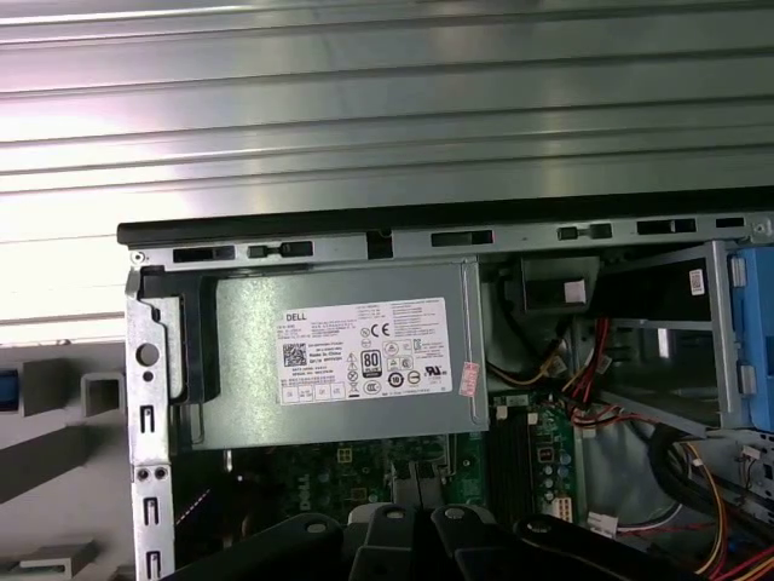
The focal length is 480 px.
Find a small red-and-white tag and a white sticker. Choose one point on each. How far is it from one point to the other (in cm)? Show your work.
Small red-and-white tag: pixel (471, 374), depth ≈ 21.6 cm
White sticker: pixel (363, 355), depth ≈ 21.5 cm
Difference across the image ≈ 4.9 cm
Depth difference = 21.6 - 21.5 = 0.1 cm
Total distance = √(difference across the image² + depth difference²) = √(4.9² + 0.1²) = 4.9 cm
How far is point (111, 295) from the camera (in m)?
0.373
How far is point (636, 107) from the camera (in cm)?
38.8
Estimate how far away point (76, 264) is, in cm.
37.3
